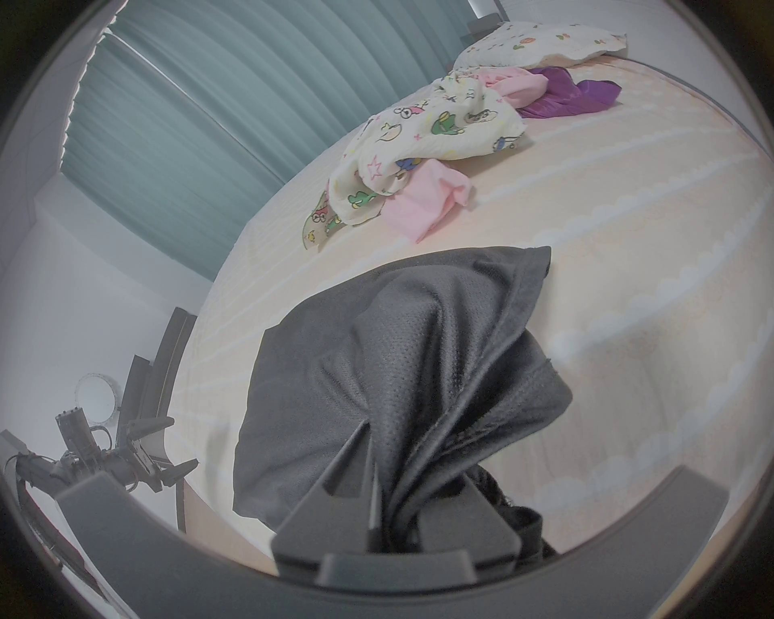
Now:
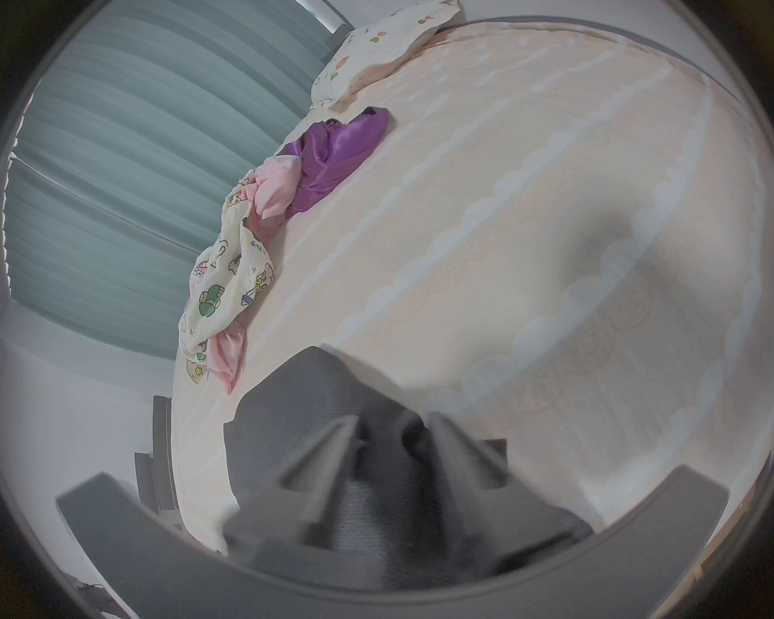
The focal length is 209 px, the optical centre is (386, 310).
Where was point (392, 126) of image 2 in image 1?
[617, 102]
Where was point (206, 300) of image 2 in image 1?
[446, 121]
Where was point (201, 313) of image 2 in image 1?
[434, 130]
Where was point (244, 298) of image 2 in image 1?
[500, 140]
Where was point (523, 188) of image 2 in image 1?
out of view
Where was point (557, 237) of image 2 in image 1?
out of view
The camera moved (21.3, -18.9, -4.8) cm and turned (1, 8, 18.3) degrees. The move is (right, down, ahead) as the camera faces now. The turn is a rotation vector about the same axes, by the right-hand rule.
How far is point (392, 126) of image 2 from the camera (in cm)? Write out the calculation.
In image 1: (617, 102)
Lens distortion: too large to triangulate
Estimated depth ≈ 20.9 cm
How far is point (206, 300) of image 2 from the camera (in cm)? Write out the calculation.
In image 1: (446, 121)
Lens distortion: too large to triangulate
Estimated depth ≈ 22.7 cm
